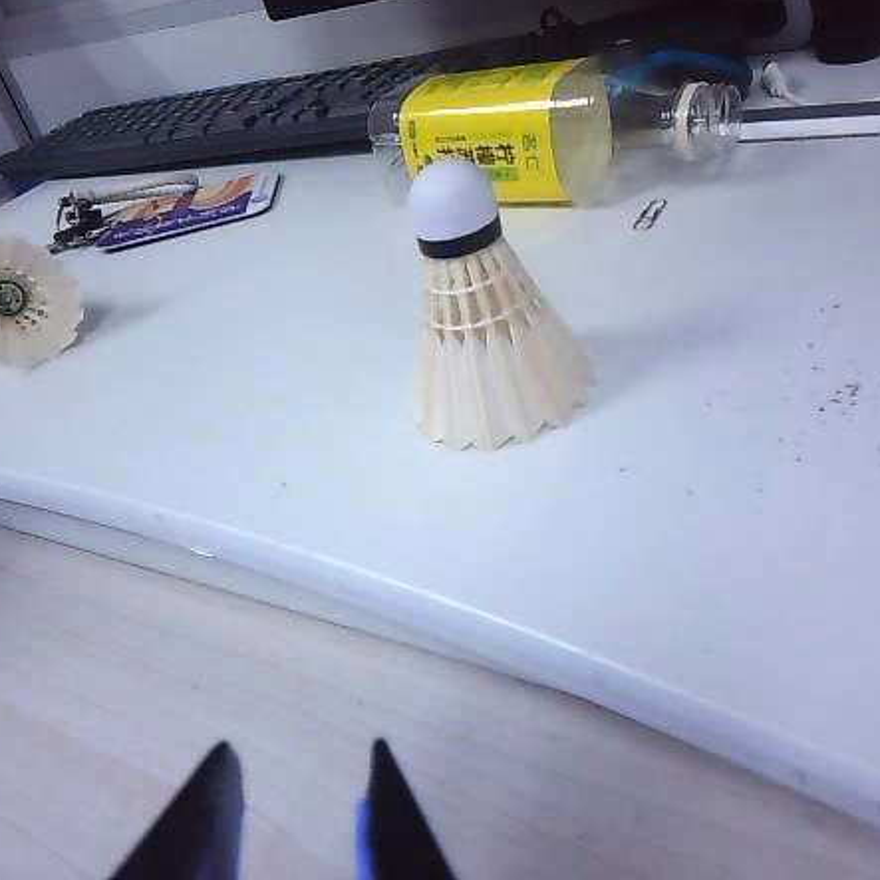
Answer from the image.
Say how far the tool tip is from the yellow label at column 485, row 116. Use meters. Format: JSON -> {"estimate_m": 0.361}
